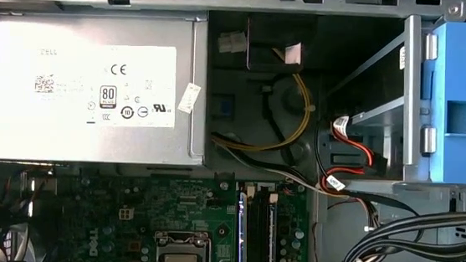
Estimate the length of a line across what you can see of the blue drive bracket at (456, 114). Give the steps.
True size: about 8.0 cm
Edges: (456, 23), (456, 183)
Size in the image = 183 - 23 = 160 px
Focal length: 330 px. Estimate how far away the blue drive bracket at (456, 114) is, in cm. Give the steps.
Depth = focal length * true size / size in the image = 330 * 8.0 / 160 = 16.5 cm
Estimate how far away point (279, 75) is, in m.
0.325
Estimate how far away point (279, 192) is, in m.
0.315
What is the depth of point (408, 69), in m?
0.169
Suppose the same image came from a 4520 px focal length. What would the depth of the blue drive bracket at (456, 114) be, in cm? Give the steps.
Depth = focal length * true size / size in the image = 4520 * 8.0 / 160 = 226.0 cm
